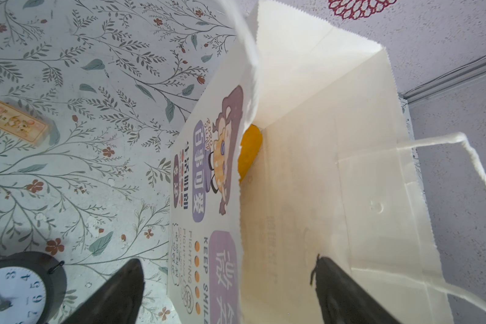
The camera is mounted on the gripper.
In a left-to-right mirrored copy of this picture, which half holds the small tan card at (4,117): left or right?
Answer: right
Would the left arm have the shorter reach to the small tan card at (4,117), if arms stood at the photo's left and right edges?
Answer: yes
